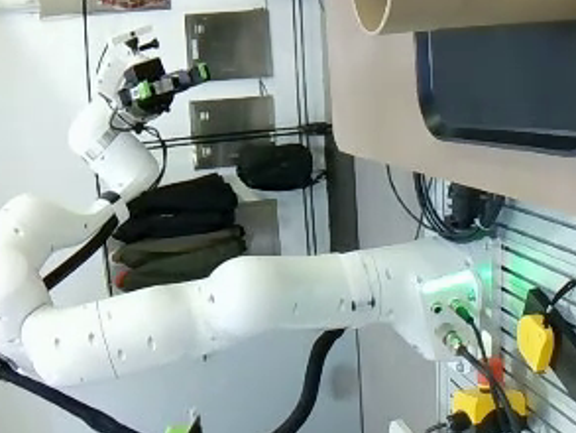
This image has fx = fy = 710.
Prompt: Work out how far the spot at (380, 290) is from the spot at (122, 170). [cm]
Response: Close to 51.2 centimetres.

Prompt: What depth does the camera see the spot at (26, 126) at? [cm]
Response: I'd estimate 405.6 centimetres.

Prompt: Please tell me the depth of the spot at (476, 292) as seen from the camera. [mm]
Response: Roughly 951 millimetres from the viewpoint.

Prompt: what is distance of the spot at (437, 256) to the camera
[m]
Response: 0.979 metres.

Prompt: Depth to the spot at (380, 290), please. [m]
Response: The camera is 0.963 metres from the spot at (380, 290).

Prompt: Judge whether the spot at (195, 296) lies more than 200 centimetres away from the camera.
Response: No

